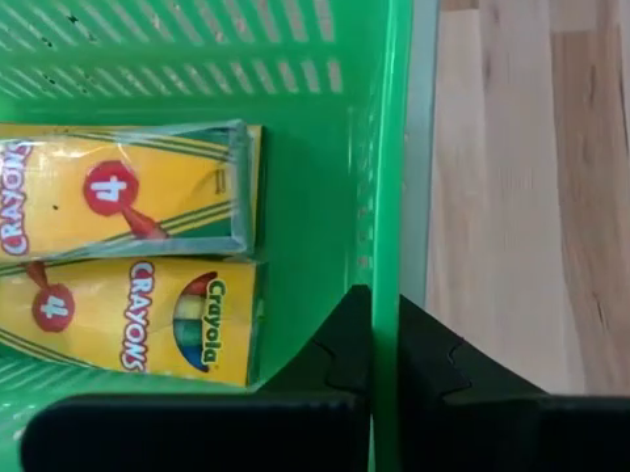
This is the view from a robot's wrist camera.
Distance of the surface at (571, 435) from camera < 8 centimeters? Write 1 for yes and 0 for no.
1
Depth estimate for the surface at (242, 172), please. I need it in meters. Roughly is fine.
~0.17 meters
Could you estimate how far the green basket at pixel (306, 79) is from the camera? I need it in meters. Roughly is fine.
~0.19 meters
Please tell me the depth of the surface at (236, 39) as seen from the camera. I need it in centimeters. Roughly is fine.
~17 centimeters
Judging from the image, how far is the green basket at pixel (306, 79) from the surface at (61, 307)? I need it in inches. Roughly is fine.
~6 inches
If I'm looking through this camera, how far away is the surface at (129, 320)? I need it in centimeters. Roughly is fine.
~17 centimeters
